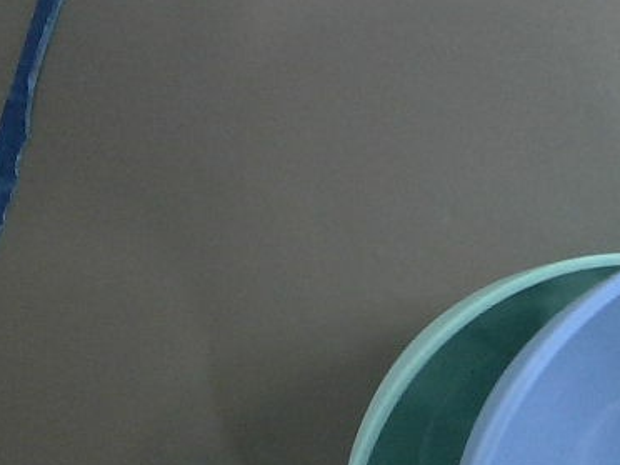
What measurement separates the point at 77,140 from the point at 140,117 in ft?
0.07

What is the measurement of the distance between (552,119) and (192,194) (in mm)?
124

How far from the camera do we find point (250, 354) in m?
0.26

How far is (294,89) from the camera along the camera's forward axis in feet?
0.83

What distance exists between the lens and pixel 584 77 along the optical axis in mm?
259

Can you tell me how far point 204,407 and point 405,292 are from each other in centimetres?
7.5

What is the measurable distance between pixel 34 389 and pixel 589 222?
0.19m

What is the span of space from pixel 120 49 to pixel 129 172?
3.9 cm

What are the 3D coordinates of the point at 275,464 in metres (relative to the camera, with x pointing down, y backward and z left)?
(0.076, -0.263, 0.011)

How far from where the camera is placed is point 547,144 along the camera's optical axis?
10.26 inches

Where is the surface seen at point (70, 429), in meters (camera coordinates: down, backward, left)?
(0.061, -0.257, 0.074)

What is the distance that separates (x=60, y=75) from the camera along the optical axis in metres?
0.25

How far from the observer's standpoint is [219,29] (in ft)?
0.82

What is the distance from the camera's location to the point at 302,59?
0.831 feet

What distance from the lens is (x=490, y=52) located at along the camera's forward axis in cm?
25.7

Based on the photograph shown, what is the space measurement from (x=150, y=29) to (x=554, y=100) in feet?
0.45

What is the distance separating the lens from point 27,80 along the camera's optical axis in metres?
0.25

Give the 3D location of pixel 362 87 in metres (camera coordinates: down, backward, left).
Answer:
(-0.048, -0.255, -0.017)
